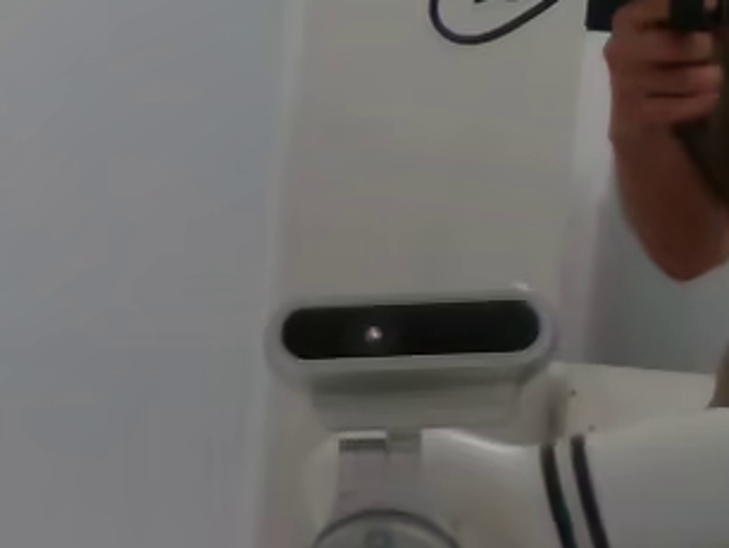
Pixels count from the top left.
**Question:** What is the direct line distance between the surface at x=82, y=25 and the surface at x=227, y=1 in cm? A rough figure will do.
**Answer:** Just about 9 centimetres.

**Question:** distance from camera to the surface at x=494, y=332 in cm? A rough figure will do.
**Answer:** The camera is 56 centimetres from the surface at x=494, y=332.

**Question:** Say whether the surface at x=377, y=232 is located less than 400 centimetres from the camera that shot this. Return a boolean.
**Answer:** true

